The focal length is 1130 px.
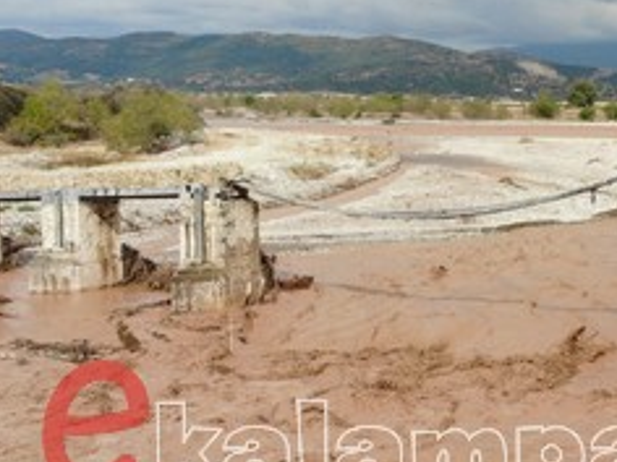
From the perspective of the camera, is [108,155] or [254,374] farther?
[108,155]

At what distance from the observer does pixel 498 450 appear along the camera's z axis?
15.5 m

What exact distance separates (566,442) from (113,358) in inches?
390

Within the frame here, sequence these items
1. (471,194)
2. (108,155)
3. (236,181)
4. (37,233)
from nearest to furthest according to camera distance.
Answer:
1. (236,181)
2. (37,233)
3. (471,194)
4. (108,155)

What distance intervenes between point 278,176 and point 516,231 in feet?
54.1

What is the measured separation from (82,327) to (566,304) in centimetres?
1051

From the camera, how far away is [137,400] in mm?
19464

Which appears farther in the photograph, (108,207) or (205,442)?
(108,207)

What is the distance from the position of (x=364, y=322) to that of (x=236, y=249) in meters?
3.63

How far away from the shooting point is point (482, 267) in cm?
2921

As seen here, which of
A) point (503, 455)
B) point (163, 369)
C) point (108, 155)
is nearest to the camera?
point (503, 455)

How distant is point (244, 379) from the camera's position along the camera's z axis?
20329mm

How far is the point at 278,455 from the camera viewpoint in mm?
15970

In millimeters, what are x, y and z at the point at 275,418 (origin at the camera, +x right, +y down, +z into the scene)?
(-477, 2905, 17725)

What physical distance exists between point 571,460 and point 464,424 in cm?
225

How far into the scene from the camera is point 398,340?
22.5 m

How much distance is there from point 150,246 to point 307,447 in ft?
68.5

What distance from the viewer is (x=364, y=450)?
15959 millimetres

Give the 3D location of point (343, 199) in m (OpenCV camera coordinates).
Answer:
(1.48, -1.28, 46.67)

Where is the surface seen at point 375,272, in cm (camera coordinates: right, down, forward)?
(175, 109, 2963)

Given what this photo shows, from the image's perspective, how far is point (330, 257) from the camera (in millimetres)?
32557

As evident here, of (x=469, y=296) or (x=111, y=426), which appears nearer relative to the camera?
(x=111, y=426)

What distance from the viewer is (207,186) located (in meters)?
25.2
